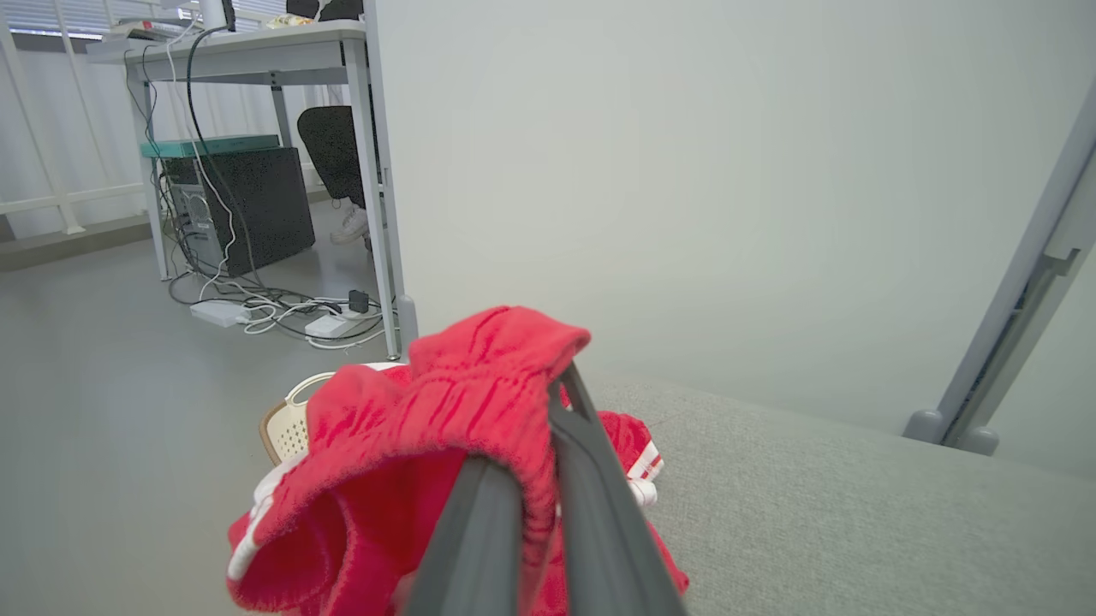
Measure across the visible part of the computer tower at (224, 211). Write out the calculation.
Actual size ≈ 47.9 cm
Edges: (178, 221), (305, 195)
Size in the image = √((305 - 178)² + (221 - 195)²) = 130 px
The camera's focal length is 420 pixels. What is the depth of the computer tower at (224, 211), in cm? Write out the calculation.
Distance from the camera = focal length · actual size / size in the image = 420 · 47.9 / 130 = 154.8 cm
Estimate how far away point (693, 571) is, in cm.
23.6
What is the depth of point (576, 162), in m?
0.68
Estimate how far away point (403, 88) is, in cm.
73.3
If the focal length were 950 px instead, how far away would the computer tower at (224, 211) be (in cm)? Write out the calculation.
Distance from the camera = focal length · actual size / size in the image = 950 · 47.9 / 130 = 350.0 cm
